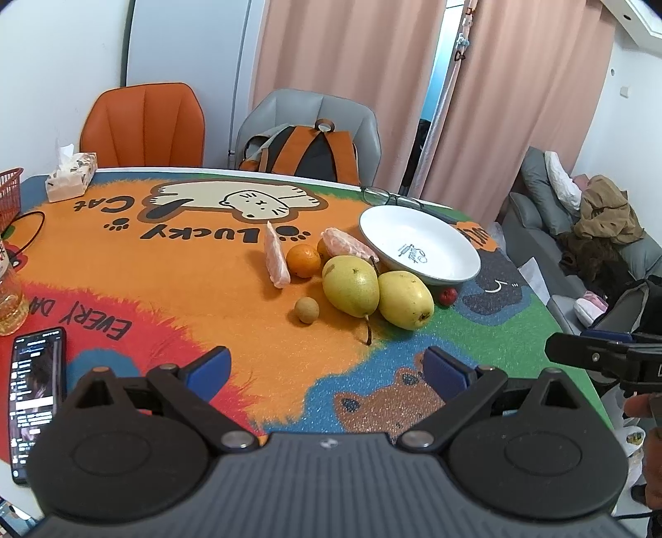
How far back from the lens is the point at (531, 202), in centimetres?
Around 183.1 centimetres.
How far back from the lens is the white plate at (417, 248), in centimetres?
Around 50.2 centimetres.
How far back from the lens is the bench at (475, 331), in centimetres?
Around 37.8 centimetres.
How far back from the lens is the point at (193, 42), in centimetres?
Around 82.1 centimetres.
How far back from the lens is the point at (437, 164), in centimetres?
Around 173.3 centimetres.
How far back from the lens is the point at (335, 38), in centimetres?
Around 124.4 centimetres.
